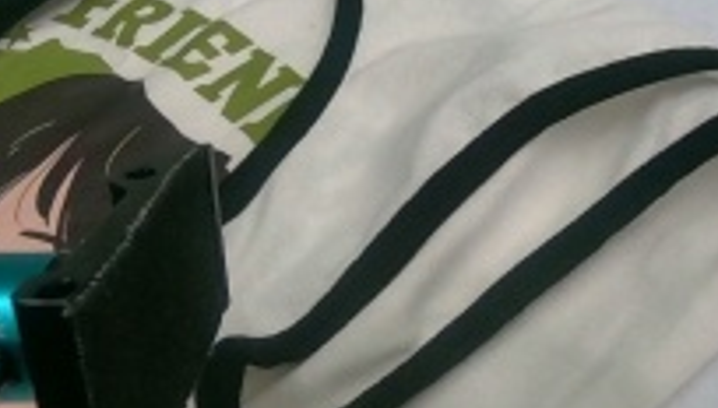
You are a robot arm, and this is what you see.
[request] What's the additional depth of the point at (x=47, y=8) compared with the point at (x=353, y=219)?
[reply] About 101 mm further away.
[request] What's the additional depth of the point at (x=12, y=212) compared with the point at (x=490, y=216)?
[reply] About 36 mm further away.
[request] What's nearer the camera in this picture, the point at (x=343, y=307) or the point at (x=469, y=54)?
[reply] Looks like the point at (x=343, y=307).
[request] Please estimate how far the point at (x=12, y=212) lies from the point at (x=659, y=96).
[reply] approx 166 mm
[request] Quick one: depth of the point at (x=659, y=96)?
[reply] 178 mm or so.
[request] Can you estimate how far the point at (x=469, y=54) is from the point at (x=490, y=216)?
[reply] Close to 56 mm.
